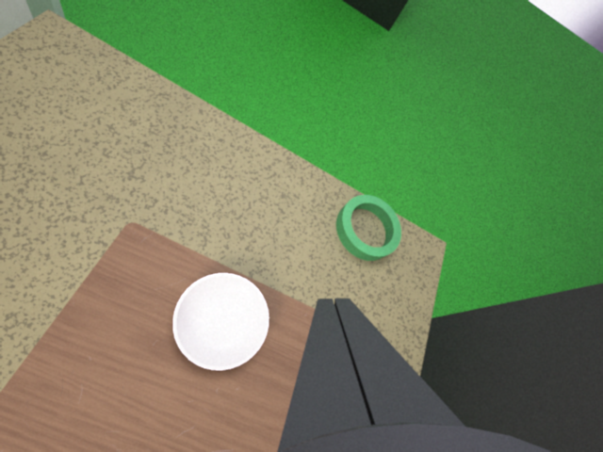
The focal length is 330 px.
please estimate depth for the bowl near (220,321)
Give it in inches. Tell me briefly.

The distance from the camera to the bowl near (220,321) is 15.9 in.

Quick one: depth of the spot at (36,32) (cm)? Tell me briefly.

The camera sees the spot at (36,32) at a depth of 47.6 cm.

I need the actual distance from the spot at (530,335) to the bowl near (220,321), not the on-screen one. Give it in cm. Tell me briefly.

The distance from the spot at (530,335) to the bowl near (220,321) is 55.8 cm.

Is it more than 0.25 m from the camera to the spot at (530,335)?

Yep.

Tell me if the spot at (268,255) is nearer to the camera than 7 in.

Nope.

